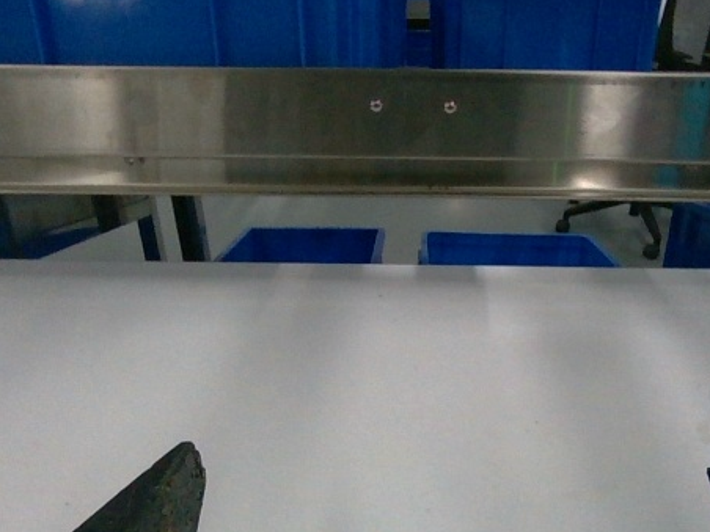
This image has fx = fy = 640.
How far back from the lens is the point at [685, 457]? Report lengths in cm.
Approx. 35.8 centimetres
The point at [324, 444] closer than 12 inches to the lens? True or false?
False
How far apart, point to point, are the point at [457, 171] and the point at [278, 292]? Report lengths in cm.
Approx. 18.6 centimetres
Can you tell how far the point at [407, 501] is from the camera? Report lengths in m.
Approx. 0.340 metres
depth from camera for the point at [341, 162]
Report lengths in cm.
Approx. 52.1 centimetres
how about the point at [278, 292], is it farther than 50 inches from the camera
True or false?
False
